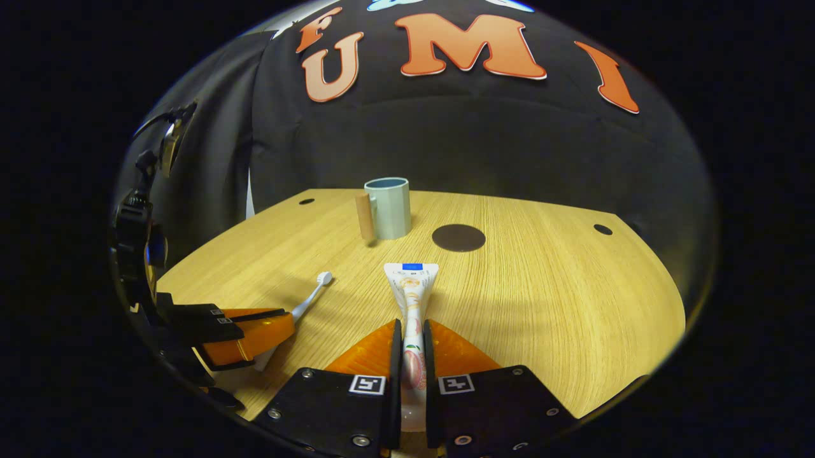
Q: Suppose a sound pulse were emitted from the camera. Which would it hit later, the cup seen at [383, 202] or the toothpaste seen at [411, 277]?
A: The cup
Q: If the lens is focused on the cup seen at [383, 202], should I tell the photographer to turn the focus nearer or farther to sharpen the toothpaste seen at [411, 277]?
A: Nearer
